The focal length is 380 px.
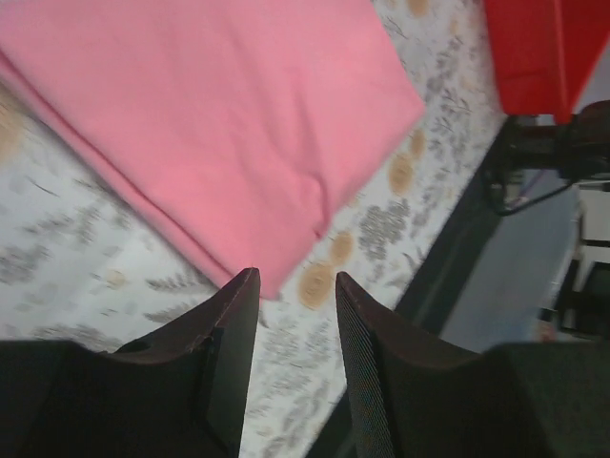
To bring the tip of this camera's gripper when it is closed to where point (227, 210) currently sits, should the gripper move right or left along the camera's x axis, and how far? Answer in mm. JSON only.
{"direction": "left", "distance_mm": 39}

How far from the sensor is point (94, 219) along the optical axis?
0.625ft

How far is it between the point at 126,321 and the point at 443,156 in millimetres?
368

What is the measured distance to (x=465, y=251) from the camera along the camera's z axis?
504 millimetres

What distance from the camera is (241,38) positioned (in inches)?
8.04

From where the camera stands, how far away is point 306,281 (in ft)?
0.991

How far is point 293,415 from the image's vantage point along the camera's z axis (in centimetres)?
31.5

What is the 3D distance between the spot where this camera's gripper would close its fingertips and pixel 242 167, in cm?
9.3

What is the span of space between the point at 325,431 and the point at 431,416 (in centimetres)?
33.9

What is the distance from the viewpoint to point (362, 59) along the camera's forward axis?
0.855 feet

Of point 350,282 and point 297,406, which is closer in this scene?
point 350,282

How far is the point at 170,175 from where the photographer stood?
196mm

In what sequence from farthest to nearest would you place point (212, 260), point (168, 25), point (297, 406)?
1. point (297, 406)
2. point (212, 260)
3. point (168, 25)

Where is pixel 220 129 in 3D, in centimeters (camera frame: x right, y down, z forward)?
(-4.2, -5.6, 20.4)

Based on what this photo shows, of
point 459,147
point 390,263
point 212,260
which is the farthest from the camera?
point 459,147

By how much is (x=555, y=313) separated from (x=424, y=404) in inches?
41.74

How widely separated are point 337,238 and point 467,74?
0.280 m

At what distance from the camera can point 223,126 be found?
20.4 centimetres

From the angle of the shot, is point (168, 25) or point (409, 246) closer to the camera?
point (168, 25)

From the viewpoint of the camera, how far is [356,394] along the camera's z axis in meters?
0.091

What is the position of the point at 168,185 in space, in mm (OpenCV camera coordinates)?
(-68, -25, 197)

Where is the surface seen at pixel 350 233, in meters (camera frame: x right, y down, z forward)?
(0.047, 0.001, 0.331)

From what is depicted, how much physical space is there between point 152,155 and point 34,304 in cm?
9.2

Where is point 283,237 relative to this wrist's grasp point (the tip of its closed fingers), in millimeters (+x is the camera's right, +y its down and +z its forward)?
(-8, -15, 92)

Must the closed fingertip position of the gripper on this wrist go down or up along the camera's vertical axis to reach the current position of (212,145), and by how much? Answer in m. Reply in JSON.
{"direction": "up", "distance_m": 0.065}

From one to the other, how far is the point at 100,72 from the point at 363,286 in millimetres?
272

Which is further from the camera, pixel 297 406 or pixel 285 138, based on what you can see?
pixel 297 406
